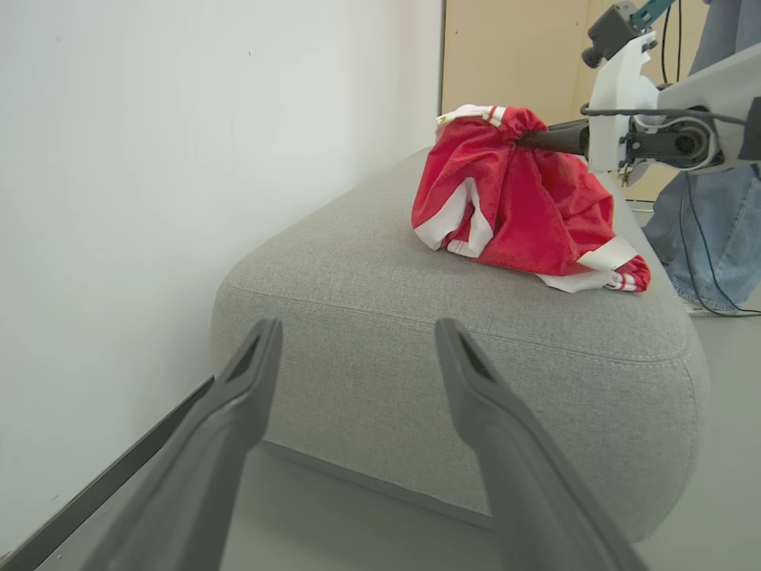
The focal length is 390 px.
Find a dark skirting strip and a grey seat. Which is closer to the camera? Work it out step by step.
Dark skirting strip: at (120, 469), depth ≈ 65.3 cm
Grey seat: at (414, 317), depth ≈ 41.4 cm
Depths: 41.4 < 65.3
Closer: grey seat
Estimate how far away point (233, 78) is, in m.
0.705
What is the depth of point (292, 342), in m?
0.467
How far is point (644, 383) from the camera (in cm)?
34.1
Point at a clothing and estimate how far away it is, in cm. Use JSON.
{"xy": [524, 206], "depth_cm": 40.1}
